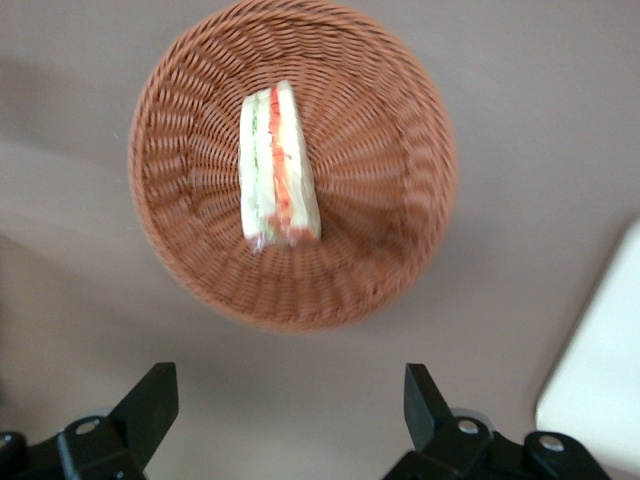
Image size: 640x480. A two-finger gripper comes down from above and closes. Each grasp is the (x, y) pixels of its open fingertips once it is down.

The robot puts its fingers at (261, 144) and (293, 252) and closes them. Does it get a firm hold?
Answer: No

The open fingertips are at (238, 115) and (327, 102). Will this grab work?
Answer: No

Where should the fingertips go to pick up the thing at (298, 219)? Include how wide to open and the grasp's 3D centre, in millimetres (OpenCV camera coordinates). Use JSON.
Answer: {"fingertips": [[227, 180], [323, 180]], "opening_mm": 77, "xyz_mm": [-38, -51, 306]}

